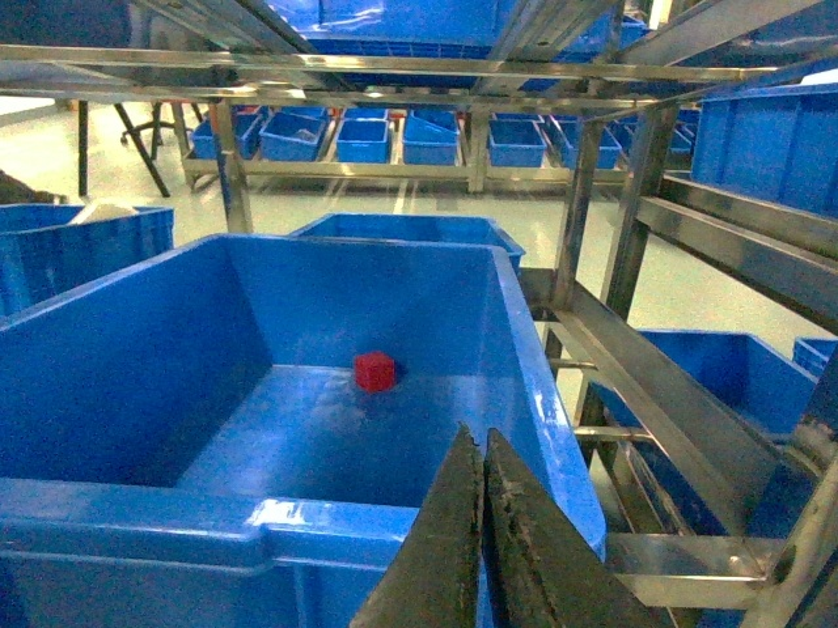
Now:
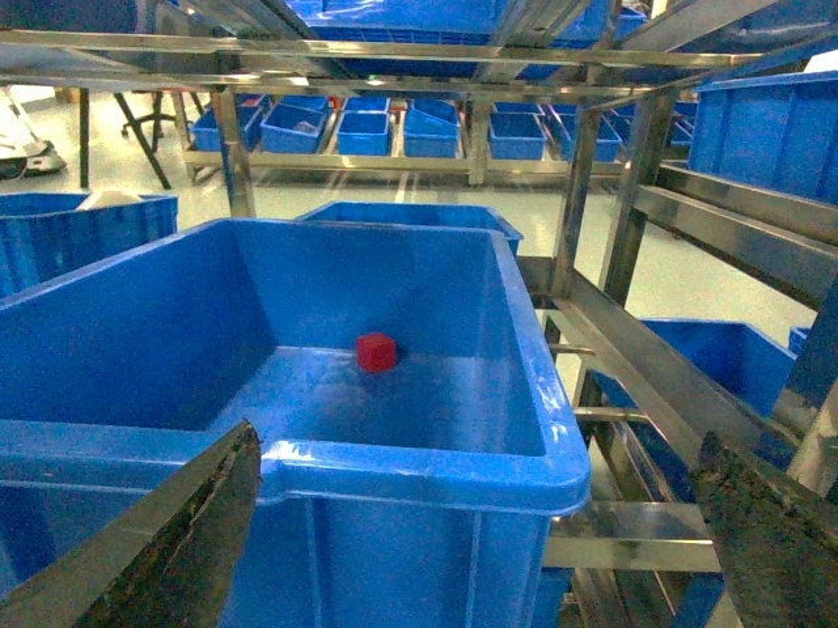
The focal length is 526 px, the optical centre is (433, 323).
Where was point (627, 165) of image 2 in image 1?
[630, 176]
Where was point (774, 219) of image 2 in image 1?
[782, 234]
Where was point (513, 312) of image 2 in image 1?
[516, 337]
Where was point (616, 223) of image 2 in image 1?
[618, 234]
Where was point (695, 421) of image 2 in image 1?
[704, 444]
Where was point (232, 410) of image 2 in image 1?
[225, 434]
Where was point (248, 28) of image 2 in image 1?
[241, 42]
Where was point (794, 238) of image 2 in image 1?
[800, 254]
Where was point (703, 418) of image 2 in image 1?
[711, 440]
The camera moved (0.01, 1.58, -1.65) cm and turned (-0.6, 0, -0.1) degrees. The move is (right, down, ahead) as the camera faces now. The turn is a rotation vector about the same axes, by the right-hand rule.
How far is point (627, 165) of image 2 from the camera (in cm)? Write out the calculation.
Same point in image 1: (630, 176)
Lens distortion: small
Corrected for the turn = (630, 176) rotated by (0.6, 0, 0.1) degrees = (631, 170)
Parallax in y = 170 - 165 = 5 px, too small to triangulate
Depth ~ 95.5 cm
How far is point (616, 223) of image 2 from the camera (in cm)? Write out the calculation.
Same point in image 1: (618, 234)
Lens distortion: small
Corrected for the turn = (618, 234) rotated by (0.6, 0, 0.1) degrees = (618, 229)
Parallax in y = 229 - 223 = 6 px, too small to triangulate
Depth ~ 101.6 cm
